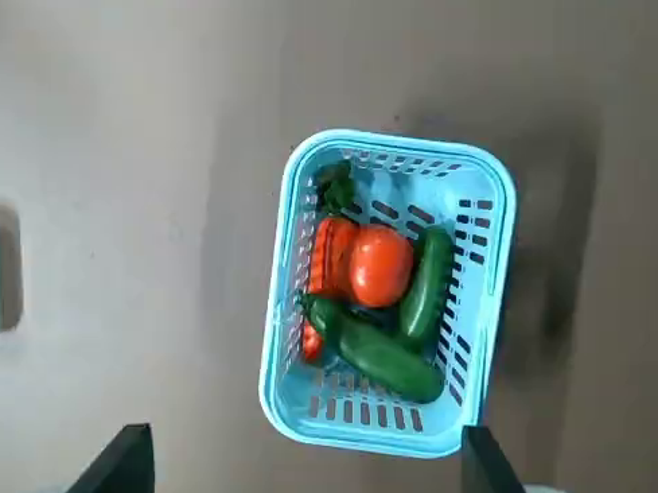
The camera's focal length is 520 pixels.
Q: Can you estimate how wide the tomato at 378,266 actually is?
1. 2.2cm 2. 3.9cm 3. 6.6cm 4. 1.3cm
A: 3
Q: what depth is the light-blue shopping basket at 398,144 at
1. 140.8cm 2. 253.2cm 3. 43.6cm 4. 78.4cm
A: 3
Q: How far would I have to move to get from the tomato at 378,266 to the light-blue shopping basket at 398,144 in a straight line?
1. 7.9cm 2. 24.4cm 3. 13.9cm 4. 42.8cm
A: 3
